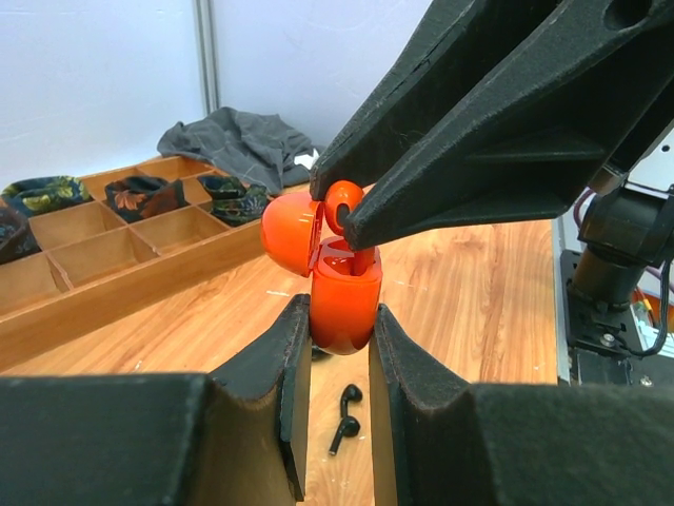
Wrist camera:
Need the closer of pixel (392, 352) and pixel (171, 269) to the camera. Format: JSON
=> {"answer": "pixel (392, 352)"}
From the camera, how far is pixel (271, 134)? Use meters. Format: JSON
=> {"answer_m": 0.799}
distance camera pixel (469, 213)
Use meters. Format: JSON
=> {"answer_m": 0.123}
